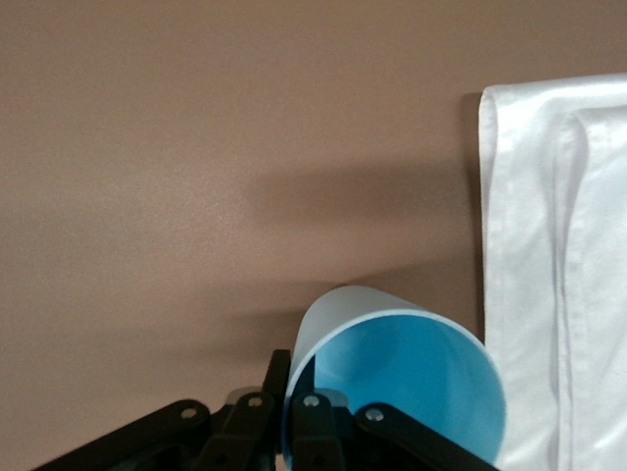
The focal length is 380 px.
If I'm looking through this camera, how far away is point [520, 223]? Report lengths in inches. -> 8.1 inches
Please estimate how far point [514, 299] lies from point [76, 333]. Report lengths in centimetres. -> 24.7 centimetres
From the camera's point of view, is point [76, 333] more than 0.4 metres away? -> No
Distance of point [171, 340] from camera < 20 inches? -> Yes
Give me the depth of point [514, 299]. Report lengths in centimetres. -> 21.1 centimetres
